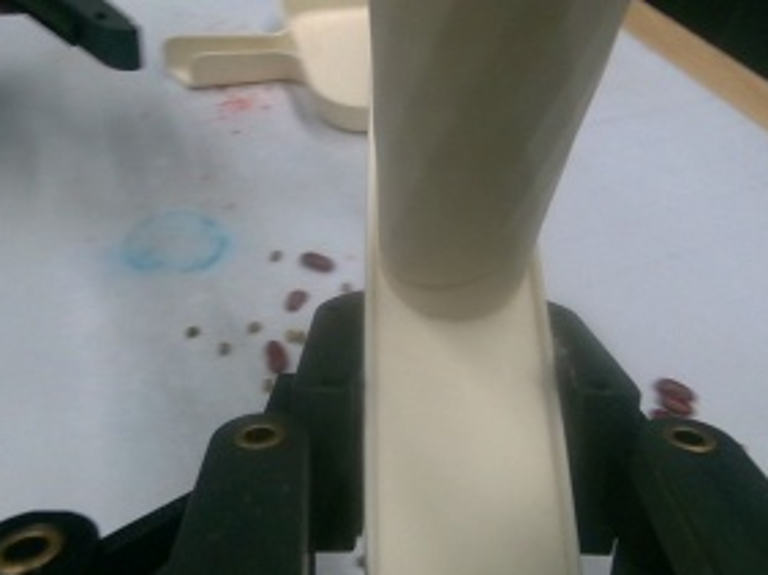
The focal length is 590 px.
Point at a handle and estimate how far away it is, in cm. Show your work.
Location: (249, 58)
Edges: (167, 62), (295, 56)
Size in the image = sqrt((295 - 167)^2 + (62 - 56)^2) = 128 px
Physical size ≈ 8.3 cm
Distance from the camera = focal length * physical size / size in the image = 590 * 8.3 / 128 = 38.3 cm
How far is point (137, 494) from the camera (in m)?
0.209
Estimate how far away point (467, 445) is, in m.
0.080
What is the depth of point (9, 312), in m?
0.257
